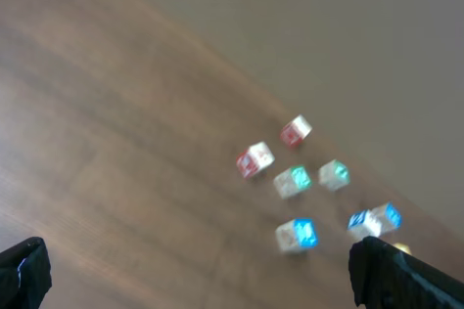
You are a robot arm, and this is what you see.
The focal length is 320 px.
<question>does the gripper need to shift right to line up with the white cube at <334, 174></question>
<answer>Yes</answer>
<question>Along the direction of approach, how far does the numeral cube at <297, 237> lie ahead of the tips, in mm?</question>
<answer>208 mm</answer>
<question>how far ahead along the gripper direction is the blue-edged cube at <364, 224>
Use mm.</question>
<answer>282 mm</answer>
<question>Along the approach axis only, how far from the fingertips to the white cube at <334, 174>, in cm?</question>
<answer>33.7 cm</answer>
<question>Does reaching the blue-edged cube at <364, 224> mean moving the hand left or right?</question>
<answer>Right</answer>
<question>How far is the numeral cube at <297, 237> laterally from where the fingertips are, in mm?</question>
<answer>Right: 104 mm</answer>
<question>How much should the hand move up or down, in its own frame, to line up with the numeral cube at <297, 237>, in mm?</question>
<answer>Down: 185 mm</answer>
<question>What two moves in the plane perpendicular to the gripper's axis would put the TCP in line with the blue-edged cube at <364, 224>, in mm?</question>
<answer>Right: 225 mm; down: 231 mm</answer>
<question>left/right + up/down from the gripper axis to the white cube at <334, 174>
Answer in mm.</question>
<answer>Right: 193 mm; down: 182 mm</answer>
